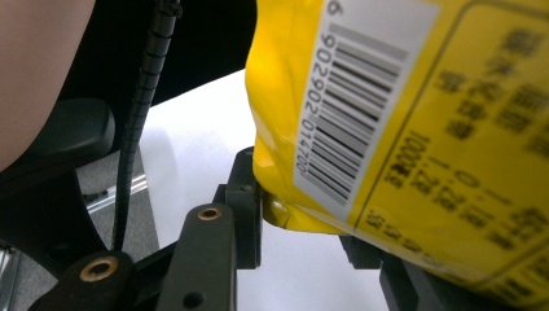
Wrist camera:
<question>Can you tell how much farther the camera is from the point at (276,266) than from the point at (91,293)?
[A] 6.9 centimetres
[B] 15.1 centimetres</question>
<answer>[B]</answer>
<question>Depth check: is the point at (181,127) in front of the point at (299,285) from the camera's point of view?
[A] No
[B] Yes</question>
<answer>[A]</answer>
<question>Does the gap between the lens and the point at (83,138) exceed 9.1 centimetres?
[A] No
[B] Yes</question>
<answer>[B]</answer>
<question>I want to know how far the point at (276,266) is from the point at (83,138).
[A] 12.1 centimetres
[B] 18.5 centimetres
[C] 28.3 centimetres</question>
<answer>[B]</answer>
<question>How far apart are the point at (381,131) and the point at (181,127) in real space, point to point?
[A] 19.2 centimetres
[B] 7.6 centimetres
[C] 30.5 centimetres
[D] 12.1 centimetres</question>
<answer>[C]</answer>
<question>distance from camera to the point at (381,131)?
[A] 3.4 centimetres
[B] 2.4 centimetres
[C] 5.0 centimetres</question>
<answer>[C]</answer>
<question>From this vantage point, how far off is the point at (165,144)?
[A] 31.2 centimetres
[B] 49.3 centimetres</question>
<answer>[A]</answer>
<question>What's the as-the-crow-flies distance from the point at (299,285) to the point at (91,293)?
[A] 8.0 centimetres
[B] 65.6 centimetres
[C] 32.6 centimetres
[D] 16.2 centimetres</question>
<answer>[D]</answer>
